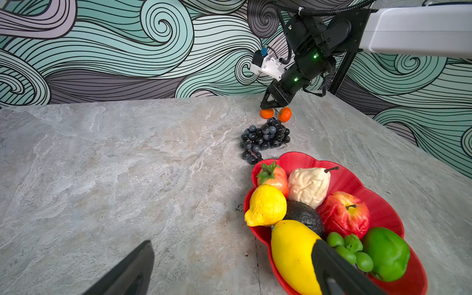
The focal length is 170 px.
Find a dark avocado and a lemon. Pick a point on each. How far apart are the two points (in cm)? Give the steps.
Dark avocado: at (300, 212), depth ≈ 24.7 cm
Lemon: at (266, 212), depth ≈ 22.0 cm
Difference in the image plane ≈ 5.8 cm
Depth difference = 24.7 − 22.0 = 2.7 cm
Distance = √(difference in the image plane² + depth difference²) = √(5.8² + 2.7²) = 6.4 cm
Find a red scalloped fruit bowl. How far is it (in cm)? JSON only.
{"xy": [412, 285], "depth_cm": 20.7}
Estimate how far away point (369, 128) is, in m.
0.57
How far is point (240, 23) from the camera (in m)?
0.53
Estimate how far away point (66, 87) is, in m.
0.46
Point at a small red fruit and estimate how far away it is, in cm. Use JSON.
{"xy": [345, 214], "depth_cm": 24.3}
